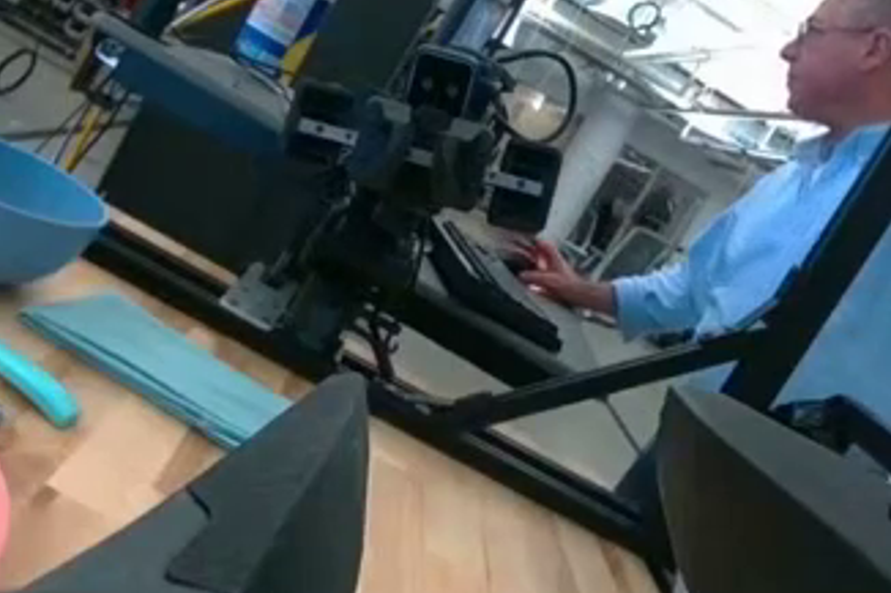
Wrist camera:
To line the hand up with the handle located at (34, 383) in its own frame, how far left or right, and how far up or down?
left: 21.5 centimetres and down: 15.6 centimetres
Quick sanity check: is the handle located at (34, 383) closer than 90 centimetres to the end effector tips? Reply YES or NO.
YES
